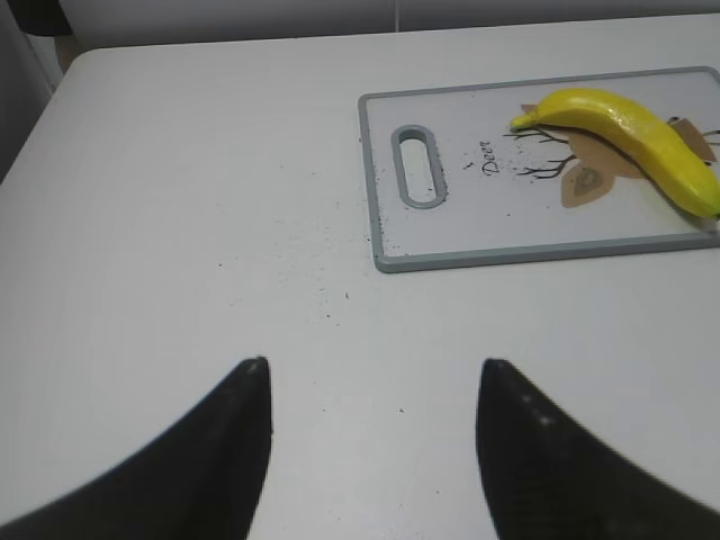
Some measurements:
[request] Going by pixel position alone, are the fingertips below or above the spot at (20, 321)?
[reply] Below.
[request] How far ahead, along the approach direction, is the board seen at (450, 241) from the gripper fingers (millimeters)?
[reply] Approx. 305 mm.
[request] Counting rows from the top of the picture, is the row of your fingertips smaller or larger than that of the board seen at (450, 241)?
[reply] Larger.
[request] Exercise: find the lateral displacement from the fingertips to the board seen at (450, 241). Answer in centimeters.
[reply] 6 cm to the right.
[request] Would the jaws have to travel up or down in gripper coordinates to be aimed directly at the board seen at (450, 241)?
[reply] Down.
